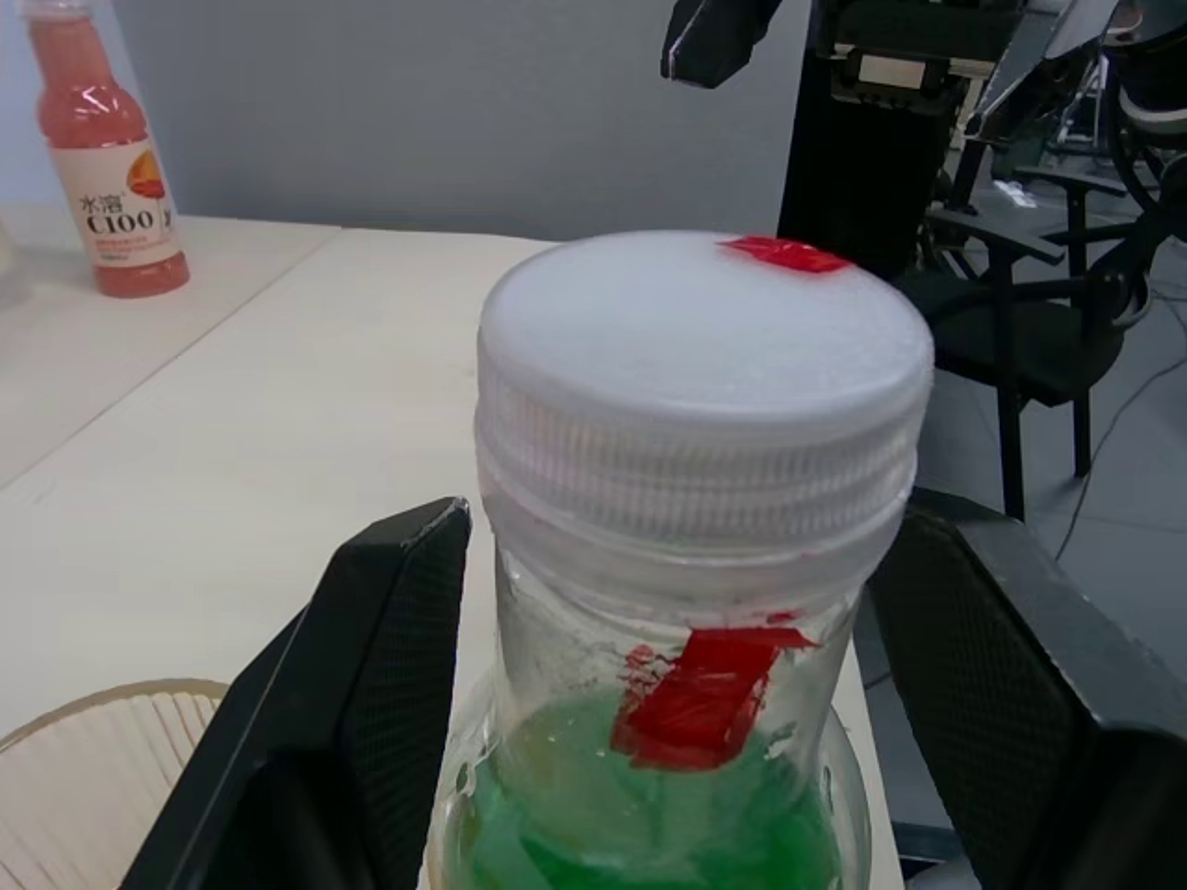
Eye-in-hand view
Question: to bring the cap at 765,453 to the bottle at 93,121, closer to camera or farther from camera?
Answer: farther

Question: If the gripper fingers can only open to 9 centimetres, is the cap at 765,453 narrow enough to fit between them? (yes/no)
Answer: yes

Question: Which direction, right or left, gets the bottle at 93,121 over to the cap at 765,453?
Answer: right

